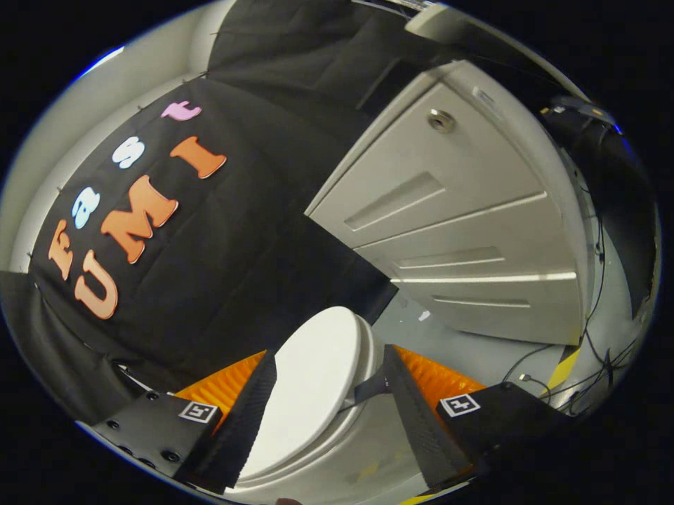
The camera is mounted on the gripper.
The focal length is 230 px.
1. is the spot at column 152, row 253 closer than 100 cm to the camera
yes
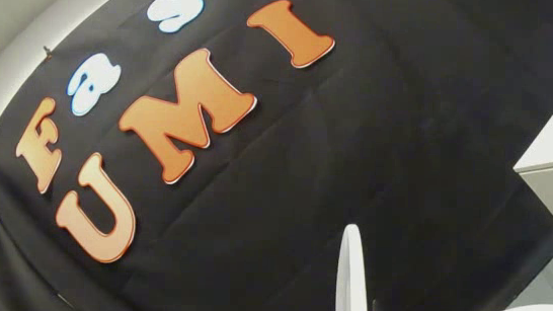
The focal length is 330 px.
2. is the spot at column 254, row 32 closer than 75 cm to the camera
no
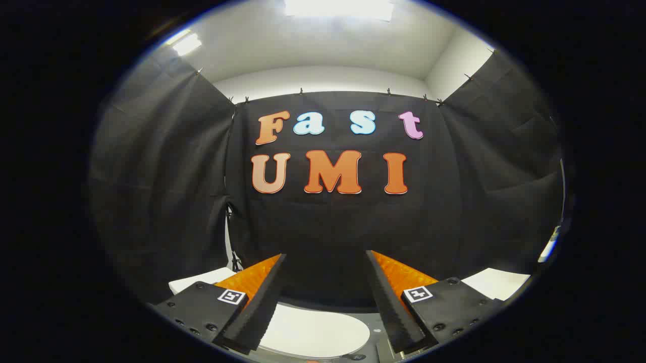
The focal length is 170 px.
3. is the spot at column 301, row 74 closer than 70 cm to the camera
no
